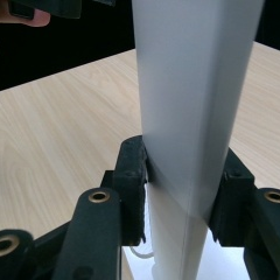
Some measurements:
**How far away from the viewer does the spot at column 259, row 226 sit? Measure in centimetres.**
It's about 6.3cm away.

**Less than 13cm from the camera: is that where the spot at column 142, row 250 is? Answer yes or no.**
no

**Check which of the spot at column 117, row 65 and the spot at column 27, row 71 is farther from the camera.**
The spot at column 27, row 71 is more distant.

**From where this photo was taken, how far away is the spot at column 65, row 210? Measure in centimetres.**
Roughly 26.0cm.

